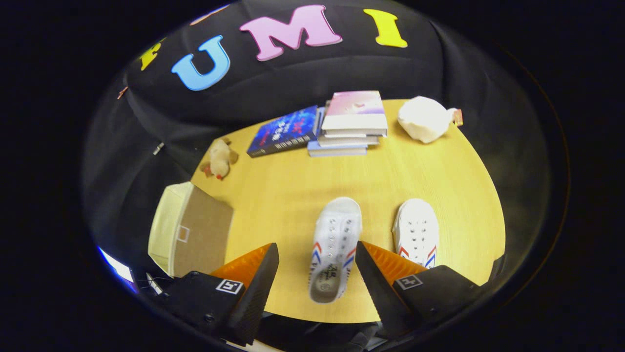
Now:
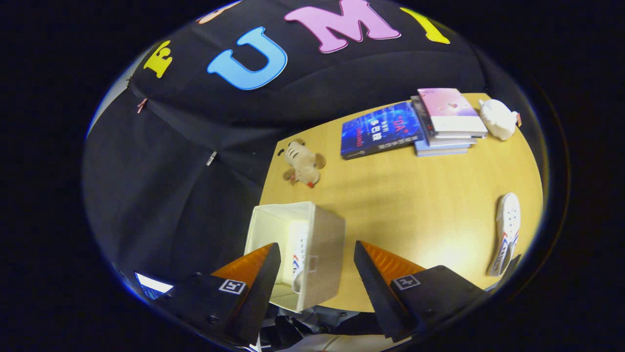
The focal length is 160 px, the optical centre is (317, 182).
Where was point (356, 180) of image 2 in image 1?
[252, 176]
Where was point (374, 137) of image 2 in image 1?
[274, 137]
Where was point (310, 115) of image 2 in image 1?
[242, 117]
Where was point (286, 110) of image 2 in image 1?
[223, 111]
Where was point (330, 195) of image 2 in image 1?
[231, 188]
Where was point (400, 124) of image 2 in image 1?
[299, 125]
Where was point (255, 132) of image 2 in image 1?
[197, 129]
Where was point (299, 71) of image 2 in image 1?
[237, 76]
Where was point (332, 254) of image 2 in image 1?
[211, 237]
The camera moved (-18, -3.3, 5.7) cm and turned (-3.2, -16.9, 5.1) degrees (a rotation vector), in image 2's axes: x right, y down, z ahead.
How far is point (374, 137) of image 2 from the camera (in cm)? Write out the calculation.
Same point in image 1: (274, 137)
Lens distortion: too large to triangulate
Depth by eye ≈ 44.4 cm
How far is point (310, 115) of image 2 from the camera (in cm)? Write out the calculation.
Same point in image 1: (242, 117)
Lens distortion: too large to triangulate
Depth by eye ≈ 73.7 cm
